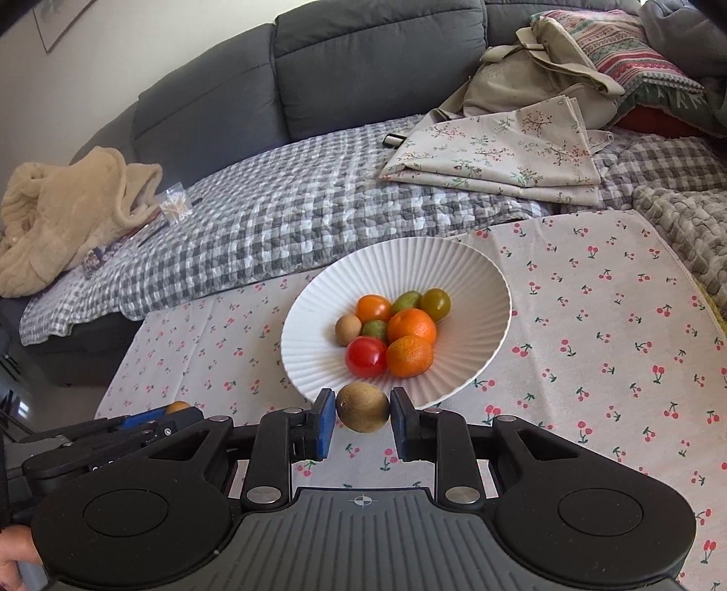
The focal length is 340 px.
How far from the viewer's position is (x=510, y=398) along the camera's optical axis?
10.01 inches

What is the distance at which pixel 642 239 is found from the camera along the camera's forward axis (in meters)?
0.282

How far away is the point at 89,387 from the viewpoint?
36.09 inches

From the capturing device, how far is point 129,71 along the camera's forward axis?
875mm

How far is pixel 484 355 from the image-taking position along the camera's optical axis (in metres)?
0.245

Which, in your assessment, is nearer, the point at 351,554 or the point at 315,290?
the point at 351,554

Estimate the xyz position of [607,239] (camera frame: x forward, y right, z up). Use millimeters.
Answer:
(308, 278, 87)

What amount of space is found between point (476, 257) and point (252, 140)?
0.813 meters

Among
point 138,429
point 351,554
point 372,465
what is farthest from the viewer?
point 372,465

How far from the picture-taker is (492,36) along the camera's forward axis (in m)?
0.595

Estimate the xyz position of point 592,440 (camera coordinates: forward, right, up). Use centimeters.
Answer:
(20.1, 17.2, -9.4)

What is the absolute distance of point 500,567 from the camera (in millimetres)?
38

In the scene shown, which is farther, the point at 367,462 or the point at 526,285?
the point at 526,285

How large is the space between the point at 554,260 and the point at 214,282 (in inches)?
18.64

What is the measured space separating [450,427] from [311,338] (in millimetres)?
257

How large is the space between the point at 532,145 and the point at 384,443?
461 mm

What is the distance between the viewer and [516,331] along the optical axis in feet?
0.966
